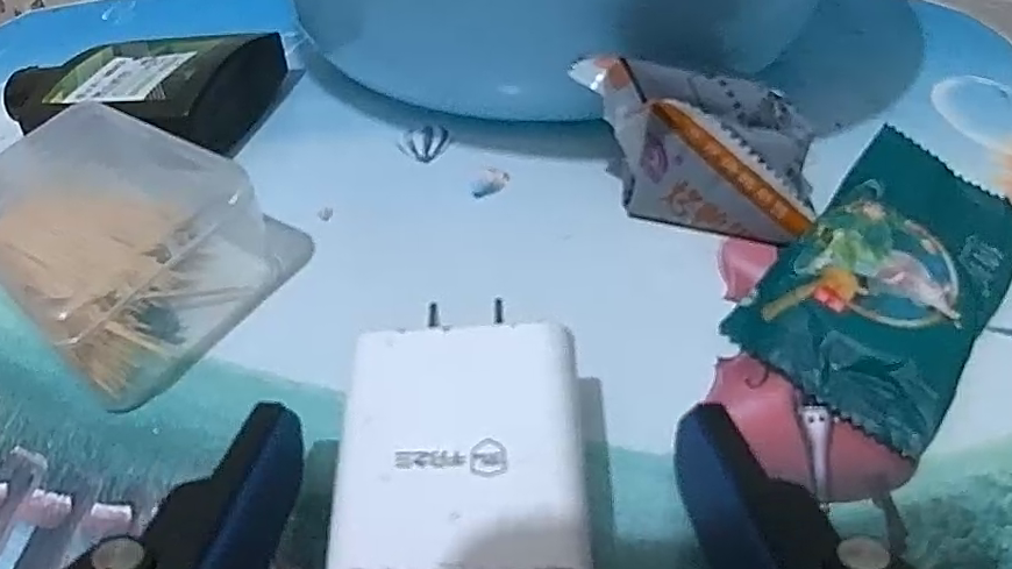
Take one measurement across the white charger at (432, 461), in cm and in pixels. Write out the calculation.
True size: about 3.7 cm
Edges: (337, 461), (582, 461)
Size in pixels = 582 - 337 = 245 px
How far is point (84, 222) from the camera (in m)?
0.154
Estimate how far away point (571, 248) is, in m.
0.170
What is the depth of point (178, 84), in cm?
20.5
